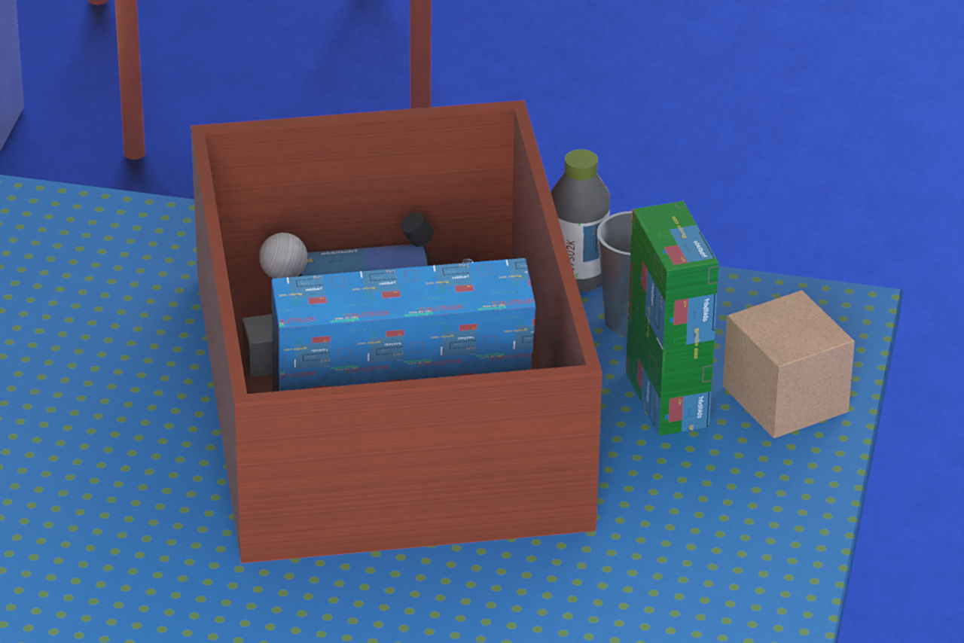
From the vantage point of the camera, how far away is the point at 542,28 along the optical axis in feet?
16.946

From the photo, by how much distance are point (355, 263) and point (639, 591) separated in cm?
44.1

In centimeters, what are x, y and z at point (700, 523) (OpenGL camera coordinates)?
(18.4, -17.1, -318.5)

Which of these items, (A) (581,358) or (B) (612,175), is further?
(B) (612,175)

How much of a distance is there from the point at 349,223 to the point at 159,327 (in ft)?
0.646

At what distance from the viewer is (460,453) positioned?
3.102 meters

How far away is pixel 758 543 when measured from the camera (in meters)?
3.165

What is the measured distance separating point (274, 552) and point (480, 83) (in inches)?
78.54

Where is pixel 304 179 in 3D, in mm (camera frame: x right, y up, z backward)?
(-159, 128, -3390)

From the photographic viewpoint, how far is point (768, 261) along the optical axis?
474.2 centimetres

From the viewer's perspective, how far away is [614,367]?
3.354 metres

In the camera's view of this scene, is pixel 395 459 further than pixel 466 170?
No

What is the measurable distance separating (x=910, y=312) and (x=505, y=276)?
1.570 meters

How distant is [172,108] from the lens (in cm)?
500.3

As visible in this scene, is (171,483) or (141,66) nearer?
(171,483)

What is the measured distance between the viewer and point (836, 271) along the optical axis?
472.7cm

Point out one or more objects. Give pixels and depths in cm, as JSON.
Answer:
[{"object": "cap", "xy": [417, 229], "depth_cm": 336.4}, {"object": "box", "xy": [788, 364], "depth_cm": 323.1}]

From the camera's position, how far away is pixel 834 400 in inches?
129.42
